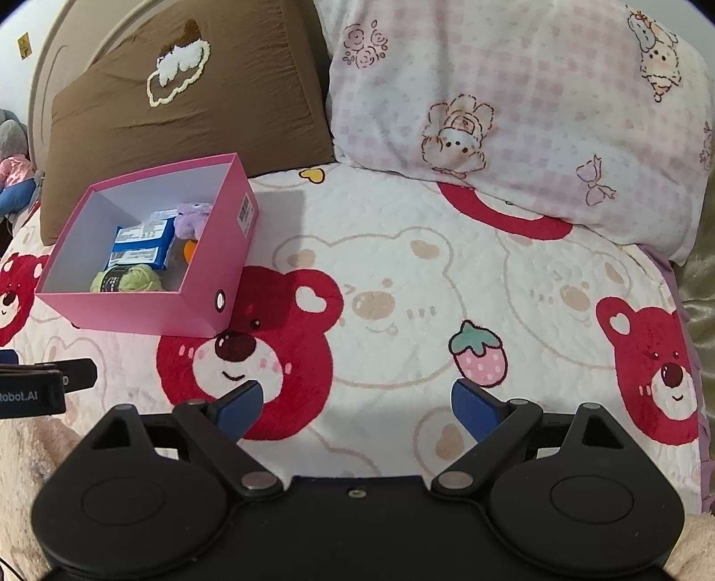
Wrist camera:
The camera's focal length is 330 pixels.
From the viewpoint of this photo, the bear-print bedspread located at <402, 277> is 382 mm away.
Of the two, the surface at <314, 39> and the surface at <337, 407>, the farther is the surface at <314, 39>.
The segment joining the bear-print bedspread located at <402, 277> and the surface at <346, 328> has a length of 89 mm.
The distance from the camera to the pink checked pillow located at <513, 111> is 341 mm.
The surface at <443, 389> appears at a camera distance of 320 mm.
